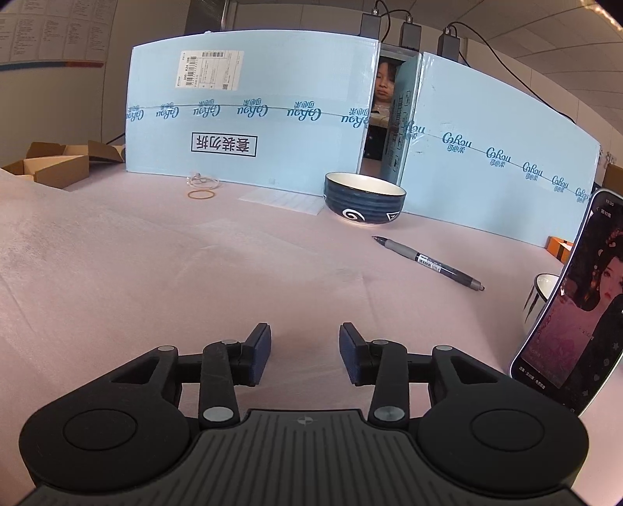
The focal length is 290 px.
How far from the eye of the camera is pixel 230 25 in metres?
3.127

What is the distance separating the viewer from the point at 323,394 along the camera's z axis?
0.142m

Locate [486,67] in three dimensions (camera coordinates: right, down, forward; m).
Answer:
(2.657, -2.785, 2.864)

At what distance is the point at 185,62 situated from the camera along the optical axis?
1.333 ft

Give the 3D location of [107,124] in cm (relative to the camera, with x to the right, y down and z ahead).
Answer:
(-157.8, -110.3, 177.7)

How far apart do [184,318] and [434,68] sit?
0.482 m

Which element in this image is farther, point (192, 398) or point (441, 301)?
point (441, 301)

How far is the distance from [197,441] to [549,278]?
28.1cm

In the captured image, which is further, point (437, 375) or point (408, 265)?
point (408, 265)

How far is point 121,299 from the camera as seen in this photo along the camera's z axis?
18.3 centimetres

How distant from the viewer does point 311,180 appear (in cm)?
47.2

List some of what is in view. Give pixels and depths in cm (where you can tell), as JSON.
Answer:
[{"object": "bowl", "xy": [364, 199], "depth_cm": 34.3}, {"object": "rubber band", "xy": [201, 194]}, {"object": "pen", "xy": [428, 264], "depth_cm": 29.2}]

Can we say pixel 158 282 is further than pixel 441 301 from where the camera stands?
No

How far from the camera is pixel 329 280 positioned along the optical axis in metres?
0.245

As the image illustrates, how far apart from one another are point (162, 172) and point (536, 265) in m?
0.702

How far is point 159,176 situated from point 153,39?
102.09 inches

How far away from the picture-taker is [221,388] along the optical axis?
68mm

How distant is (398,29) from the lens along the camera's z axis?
295.9 cm
